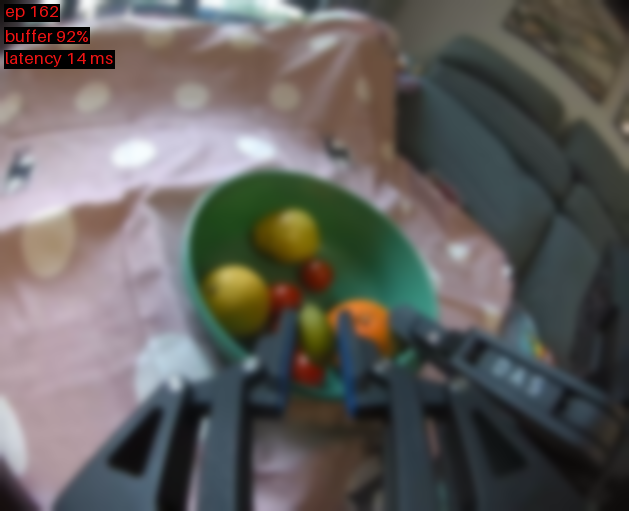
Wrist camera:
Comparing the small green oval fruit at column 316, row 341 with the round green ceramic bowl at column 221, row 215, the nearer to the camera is the small green oval fruit.
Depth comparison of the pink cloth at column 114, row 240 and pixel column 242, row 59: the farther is pixel column 242, row 59.
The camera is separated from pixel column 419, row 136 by 60.7 cm.
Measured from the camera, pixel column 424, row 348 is 11.5 cm away.
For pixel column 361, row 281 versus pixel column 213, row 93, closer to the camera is pixel column 361, row 281.
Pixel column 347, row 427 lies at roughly 15.3 cm from the camera.
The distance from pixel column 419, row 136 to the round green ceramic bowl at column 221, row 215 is 63.7 cm.
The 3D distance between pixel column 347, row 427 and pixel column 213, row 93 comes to 54.5 cm.
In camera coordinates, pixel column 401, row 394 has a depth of 6.4 cm.
